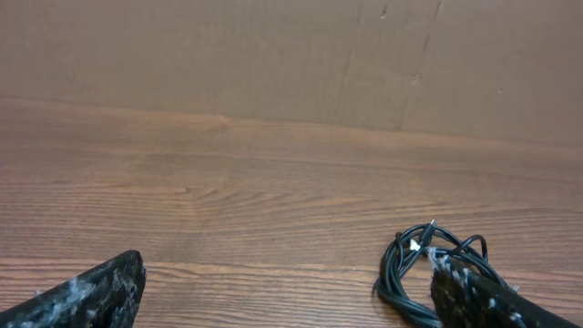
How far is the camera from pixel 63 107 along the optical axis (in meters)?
0.538

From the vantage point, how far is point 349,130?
598 mm

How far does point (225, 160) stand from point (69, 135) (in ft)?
0.828

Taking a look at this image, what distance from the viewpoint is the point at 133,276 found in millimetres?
89

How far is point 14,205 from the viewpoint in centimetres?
32.4

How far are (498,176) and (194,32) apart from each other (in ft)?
1.942

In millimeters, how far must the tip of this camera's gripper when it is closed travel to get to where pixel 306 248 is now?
232

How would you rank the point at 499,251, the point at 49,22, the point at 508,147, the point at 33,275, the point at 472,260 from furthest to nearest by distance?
1. the point at 508,147
2. the point at 49,22
3. the point at 499,251
4. the point at 472,260
5. the point at 33,275

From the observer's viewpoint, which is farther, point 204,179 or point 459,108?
point 459,108

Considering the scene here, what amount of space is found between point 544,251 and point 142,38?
2.263 feet

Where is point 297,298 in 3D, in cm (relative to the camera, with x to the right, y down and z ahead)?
(0.5, 12.2, 26.9)

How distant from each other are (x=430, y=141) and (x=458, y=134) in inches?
4.03

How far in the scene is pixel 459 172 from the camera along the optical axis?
50.2 centimetres

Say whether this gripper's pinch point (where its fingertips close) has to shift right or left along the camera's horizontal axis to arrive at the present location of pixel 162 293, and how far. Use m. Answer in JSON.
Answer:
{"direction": "left", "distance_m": 0.112}

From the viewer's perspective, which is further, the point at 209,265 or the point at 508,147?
the point at 508,147

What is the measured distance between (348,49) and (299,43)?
95 millimetres

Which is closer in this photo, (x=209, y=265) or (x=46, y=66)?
(x=209, y=265)

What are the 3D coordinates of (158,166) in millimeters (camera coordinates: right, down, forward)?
(-190, 2, 417)

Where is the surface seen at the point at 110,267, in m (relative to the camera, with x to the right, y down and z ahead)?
(-0.049, 0.028, 0.079)

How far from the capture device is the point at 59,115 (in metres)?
0.513

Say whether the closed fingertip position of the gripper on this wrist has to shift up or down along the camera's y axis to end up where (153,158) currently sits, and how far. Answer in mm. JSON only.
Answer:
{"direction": "up", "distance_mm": 44}

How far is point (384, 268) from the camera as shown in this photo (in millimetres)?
301

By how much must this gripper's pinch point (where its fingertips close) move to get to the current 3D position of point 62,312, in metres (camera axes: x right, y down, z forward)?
(-0.048, -0.002, -0.033)

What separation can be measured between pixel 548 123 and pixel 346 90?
49.3 centimetres

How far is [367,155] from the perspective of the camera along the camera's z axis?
0.515 m

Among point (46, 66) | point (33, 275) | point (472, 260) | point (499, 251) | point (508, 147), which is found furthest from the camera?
point (508, 147)

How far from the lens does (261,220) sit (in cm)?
34.8
